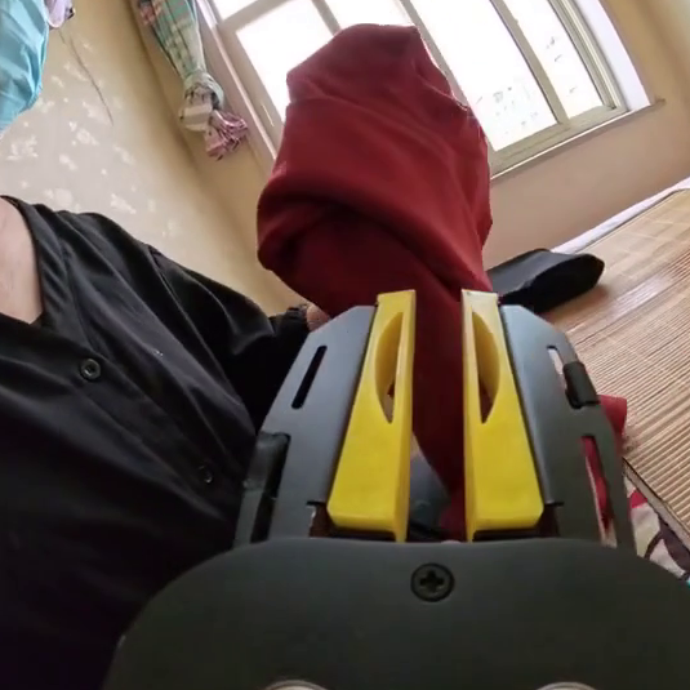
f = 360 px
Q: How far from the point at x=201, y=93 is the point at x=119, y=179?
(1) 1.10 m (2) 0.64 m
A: 2
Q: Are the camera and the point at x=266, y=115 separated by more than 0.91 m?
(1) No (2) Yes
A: 2
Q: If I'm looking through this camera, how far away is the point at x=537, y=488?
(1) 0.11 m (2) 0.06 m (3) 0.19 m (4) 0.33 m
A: 2
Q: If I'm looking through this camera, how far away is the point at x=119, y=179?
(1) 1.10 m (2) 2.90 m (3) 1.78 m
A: 1
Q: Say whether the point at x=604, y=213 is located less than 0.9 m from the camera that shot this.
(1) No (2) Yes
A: 1
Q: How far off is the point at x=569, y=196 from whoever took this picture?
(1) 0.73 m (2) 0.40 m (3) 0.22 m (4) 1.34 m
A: 4
